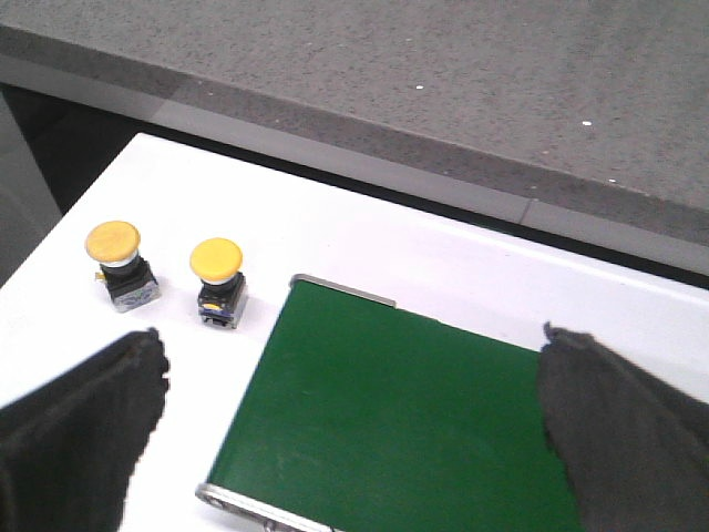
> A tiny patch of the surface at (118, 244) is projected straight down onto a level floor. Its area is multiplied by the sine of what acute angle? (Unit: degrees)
88
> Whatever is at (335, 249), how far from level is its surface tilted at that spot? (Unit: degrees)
0
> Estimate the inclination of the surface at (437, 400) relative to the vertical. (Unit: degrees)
89
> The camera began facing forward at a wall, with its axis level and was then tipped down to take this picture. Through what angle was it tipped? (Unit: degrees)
52
